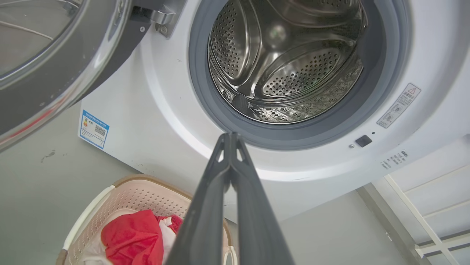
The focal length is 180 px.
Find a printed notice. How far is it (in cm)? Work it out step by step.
Location: (412, 91)
Edge pixels: (382, 126), (415, 86)
Apparent size = √((415 - 382)² + (126 - 86)²) = 52 px
Physical size ≈ 8.2 cm
Distance from the camera = focal length × physical size / apparent size = 180 × 8.2 / 52 = 28.4 cm
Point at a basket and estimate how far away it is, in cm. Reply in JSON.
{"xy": [137, 193], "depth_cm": 42.7}
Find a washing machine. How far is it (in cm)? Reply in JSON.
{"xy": [332, 77], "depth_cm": 68.5}
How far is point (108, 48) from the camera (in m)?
0.14
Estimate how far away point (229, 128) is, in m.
0.40
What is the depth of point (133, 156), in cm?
49.1
